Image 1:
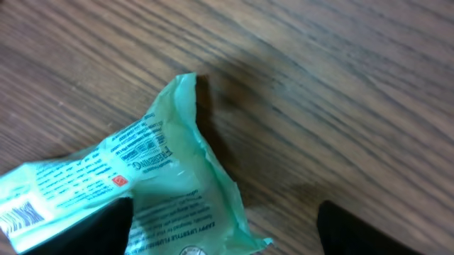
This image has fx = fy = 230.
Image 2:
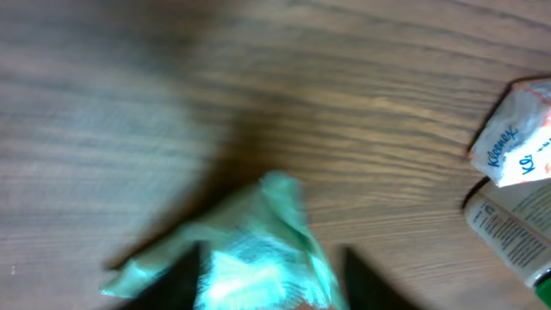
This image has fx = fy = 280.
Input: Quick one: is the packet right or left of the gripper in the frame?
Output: right
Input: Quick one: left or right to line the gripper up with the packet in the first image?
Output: left
